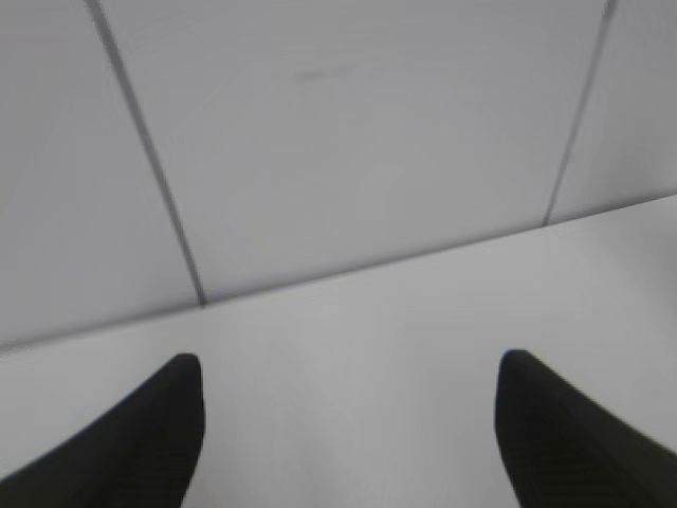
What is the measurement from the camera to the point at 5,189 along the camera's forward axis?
36.5 cm

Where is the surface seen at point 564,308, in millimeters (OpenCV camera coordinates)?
(200, 62, 468)

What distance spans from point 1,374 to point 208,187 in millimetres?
223

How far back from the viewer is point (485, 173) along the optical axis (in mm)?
484

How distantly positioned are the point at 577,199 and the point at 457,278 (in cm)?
16.4

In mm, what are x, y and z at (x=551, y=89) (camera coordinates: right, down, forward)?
(179, -128, 446)

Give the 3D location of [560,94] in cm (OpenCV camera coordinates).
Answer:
(18.9, -12.5, 45.3)

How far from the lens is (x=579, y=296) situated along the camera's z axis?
1.575 feet

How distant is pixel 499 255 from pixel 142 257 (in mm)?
340

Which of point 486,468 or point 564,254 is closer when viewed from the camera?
point 486,468

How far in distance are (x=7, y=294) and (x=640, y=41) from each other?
56.3cm

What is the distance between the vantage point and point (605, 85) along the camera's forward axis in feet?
1.528

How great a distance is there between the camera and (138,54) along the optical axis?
33.2 centimetres

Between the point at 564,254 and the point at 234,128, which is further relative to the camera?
the point at 564,254

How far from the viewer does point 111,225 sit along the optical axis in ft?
1.339

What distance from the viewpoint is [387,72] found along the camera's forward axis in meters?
0.389

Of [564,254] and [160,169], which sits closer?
[160,169]

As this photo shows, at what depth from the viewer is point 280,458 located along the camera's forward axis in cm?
36.3

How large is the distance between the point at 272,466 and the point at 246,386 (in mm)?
67

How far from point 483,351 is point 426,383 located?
0.060 meters

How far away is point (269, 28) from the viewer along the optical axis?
0.344 m
